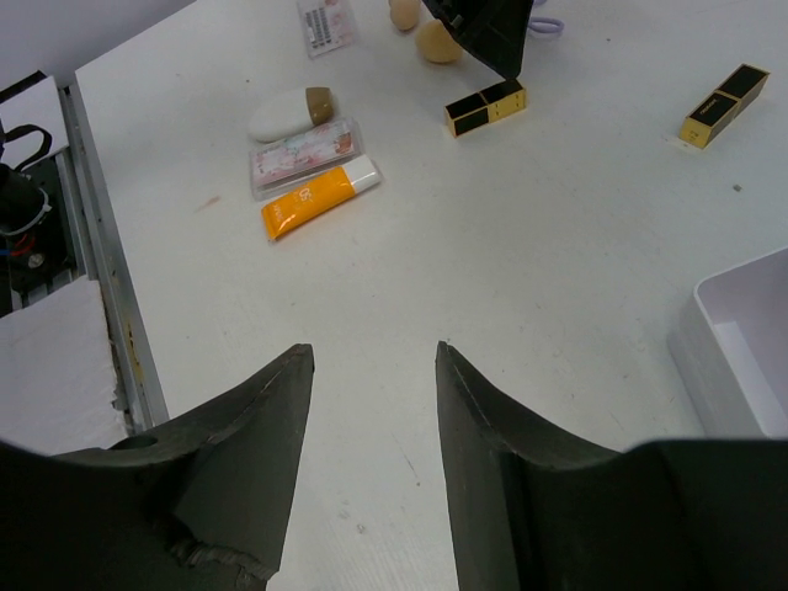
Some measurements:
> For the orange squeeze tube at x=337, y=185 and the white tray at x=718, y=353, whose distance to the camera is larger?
Looks like the orange squeeze tube.
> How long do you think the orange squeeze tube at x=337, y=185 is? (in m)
I make the orange squeeze tube at x=337, y=185 about 0.117 metres.
